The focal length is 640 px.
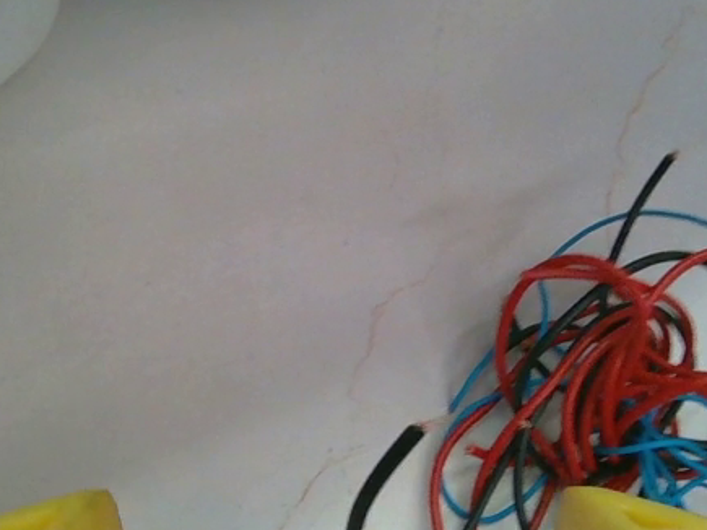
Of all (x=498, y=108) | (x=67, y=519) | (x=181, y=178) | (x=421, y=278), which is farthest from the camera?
(x=498, y=108)

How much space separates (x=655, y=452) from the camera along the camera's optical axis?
194 mm

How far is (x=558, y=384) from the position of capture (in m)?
0.20

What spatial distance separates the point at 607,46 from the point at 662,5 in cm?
5.3

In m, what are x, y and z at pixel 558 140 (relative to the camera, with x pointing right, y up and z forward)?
(0.082, 0.050, 0.261)

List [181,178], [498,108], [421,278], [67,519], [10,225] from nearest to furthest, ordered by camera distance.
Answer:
1. [67,519]
2. [10,225]
3. [181,178]
4. [421,278]
5. [498,108]

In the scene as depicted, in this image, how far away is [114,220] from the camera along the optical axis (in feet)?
0.58

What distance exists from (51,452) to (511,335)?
146 mm

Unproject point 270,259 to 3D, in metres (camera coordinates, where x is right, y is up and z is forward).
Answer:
(-0.025, 0.002, 0.193)

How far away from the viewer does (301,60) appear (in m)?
0.22

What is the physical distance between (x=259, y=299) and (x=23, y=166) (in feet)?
0.24

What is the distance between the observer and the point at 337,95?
0.723 ft

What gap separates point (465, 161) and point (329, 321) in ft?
0.27

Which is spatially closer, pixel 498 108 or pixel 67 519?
pixel 67 519

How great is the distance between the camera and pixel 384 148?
22.3 cm

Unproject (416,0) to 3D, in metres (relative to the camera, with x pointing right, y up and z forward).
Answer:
(0.024, 0.101, 0.248)

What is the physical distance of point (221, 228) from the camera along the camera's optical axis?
0.621ft

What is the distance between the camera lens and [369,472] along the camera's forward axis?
18.9 centimetres

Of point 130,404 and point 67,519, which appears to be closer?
point 67,519

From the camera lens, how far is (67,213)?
17.1 cm

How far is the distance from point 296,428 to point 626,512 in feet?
0.38

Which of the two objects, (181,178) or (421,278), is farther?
(421,278)
